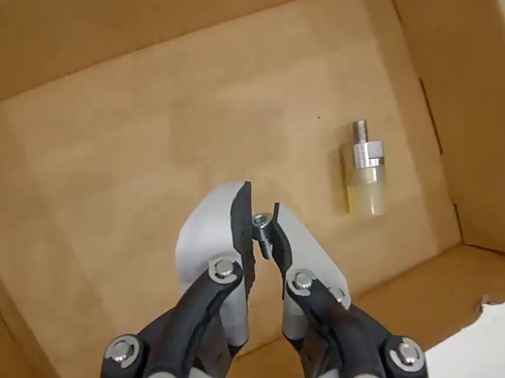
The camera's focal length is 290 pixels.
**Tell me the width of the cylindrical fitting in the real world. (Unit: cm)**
approximately 2.5 cm

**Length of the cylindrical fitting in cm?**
approximately 6.1 cm

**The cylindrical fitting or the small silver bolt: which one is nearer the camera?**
the small silver bolt

